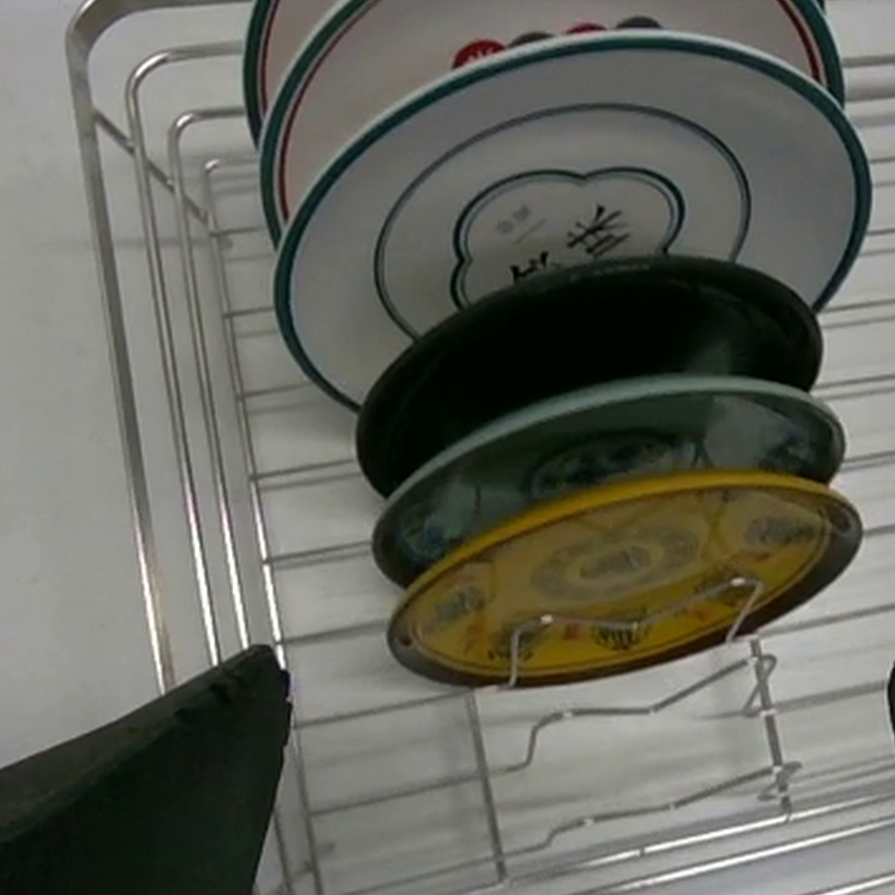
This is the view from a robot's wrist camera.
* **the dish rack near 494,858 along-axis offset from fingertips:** 0.069 m
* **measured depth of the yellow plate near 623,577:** 0.319 m
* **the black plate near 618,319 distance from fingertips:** 0.136 m
